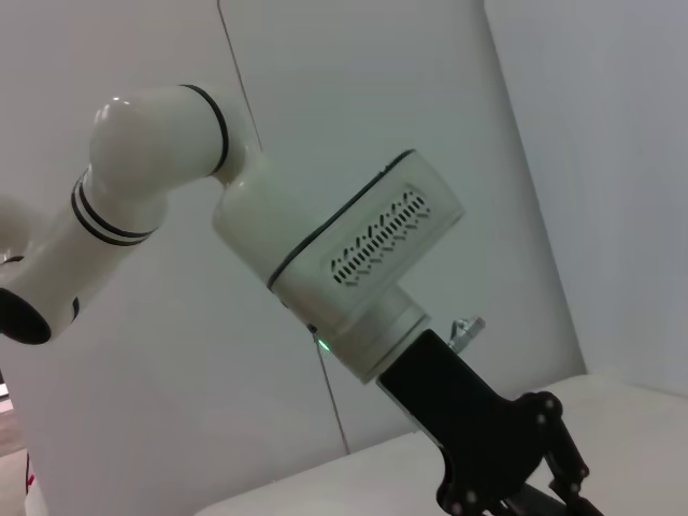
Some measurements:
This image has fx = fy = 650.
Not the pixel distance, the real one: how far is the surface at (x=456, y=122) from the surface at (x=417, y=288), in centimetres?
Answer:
24.1 cm
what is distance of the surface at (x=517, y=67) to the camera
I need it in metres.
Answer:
0.888 m
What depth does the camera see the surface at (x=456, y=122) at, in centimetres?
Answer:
91.8 cm
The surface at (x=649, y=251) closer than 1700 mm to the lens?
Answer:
yes
